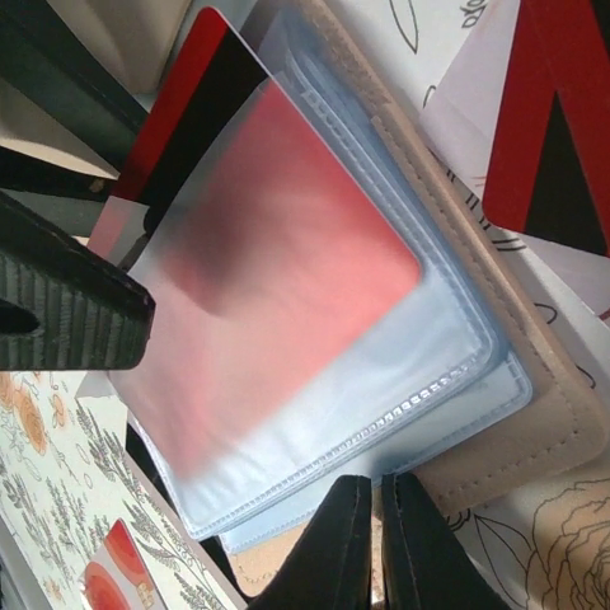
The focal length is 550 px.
Measuring x from the photo's centre, increasing to the right, is the tan card holder at x=548, y=437's horizontal error positive or negative?
positive
A hand reaching in from which edge of the photo is more likely to knock the tan card holder at x=548, y=437, right or left?
right
